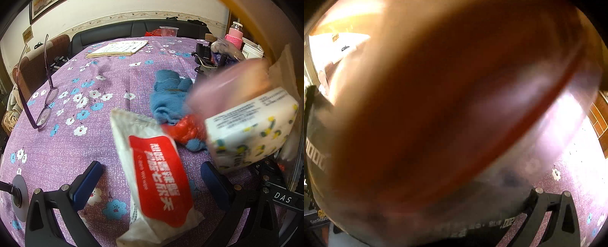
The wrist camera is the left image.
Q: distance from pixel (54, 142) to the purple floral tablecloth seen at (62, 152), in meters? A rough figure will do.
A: 0.03
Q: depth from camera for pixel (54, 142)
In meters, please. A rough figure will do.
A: 0.12
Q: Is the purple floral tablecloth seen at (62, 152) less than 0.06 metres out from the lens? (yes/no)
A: no
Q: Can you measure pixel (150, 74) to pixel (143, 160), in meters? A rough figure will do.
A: 0.18
